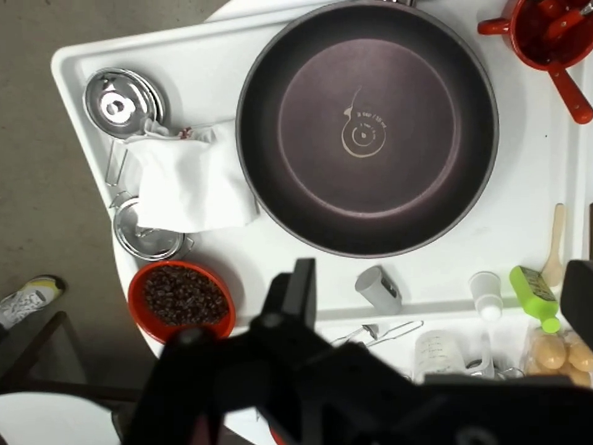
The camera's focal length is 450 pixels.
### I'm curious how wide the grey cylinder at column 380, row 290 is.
4.7 centimetres

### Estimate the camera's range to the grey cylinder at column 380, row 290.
64.3 centimetres

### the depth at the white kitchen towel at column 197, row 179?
59.8 centimetres

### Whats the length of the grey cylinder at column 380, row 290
7.9 centimetres

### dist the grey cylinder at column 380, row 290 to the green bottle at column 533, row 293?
20.2 centimetres

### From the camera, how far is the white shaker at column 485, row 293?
61.9 centimetres

